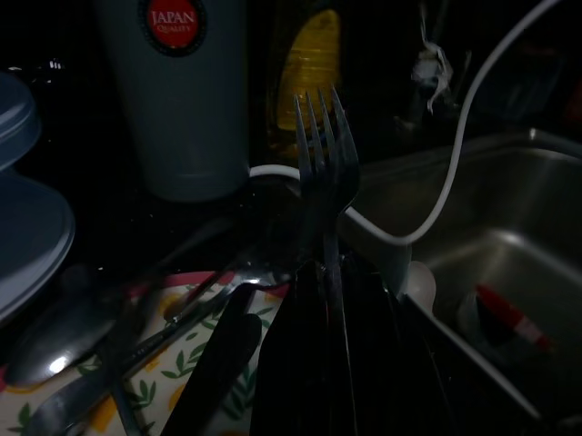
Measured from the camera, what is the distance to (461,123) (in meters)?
0.525

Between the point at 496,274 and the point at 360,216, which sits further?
the point at 496,274

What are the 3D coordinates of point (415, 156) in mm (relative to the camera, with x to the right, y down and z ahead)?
(164, -82, 518)

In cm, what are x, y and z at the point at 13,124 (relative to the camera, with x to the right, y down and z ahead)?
(-16.1, -5.1, 20.7)

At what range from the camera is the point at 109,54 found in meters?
0.272

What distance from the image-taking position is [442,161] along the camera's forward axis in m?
0.544

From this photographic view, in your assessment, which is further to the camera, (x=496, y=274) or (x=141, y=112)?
(x=496, y=274)

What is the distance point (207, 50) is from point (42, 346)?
21.6 centimetres

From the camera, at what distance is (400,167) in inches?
19.79

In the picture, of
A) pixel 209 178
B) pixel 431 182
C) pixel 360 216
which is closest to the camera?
pixel 209 178

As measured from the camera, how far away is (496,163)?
61.1cm

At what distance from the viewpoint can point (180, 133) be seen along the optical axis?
0.299m

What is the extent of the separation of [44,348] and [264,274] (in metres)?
0.128

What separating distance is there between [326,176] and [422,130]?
0.465 meters

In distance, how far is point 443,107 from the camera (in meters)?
0.505

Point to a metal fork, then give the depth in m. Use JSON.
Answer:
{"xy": [326, 167], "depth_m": 0.131}

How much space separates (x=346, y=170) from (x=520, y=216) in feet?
2.182

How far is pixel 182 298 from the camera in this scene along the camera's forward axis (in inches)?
9.12
